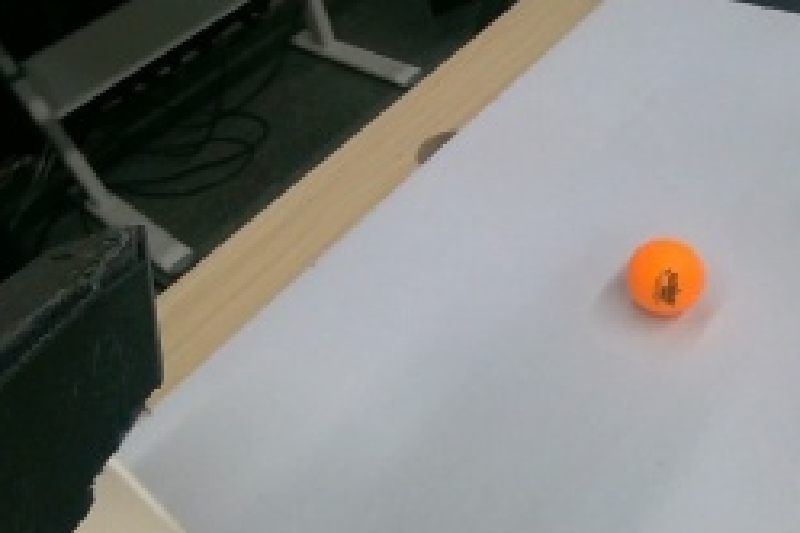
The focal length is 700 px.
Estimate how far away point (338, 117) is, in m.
1.788
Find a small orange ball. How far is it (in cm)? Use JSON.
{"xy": [666, 274], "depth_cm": 35.7}
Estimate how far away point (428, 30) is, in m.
1.999
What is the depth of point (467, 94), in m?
0.601
